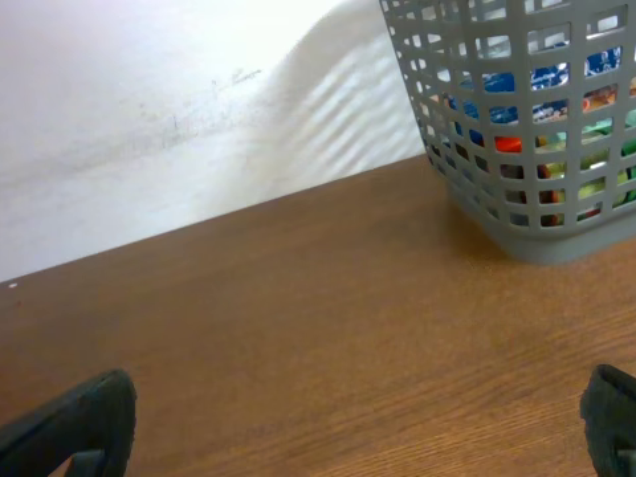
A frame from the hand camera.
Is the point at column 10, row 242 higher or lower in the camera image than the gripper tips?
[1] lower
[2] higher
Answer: 2
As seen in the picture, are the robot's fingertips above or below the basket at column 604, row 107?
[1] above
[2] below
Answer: 2
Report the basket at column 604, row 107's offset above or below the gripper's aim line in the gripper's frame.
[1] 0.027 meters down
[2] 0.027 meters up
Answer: 2
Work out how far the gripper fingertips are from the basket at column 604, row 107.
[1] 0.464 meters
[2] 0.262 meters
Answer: 2
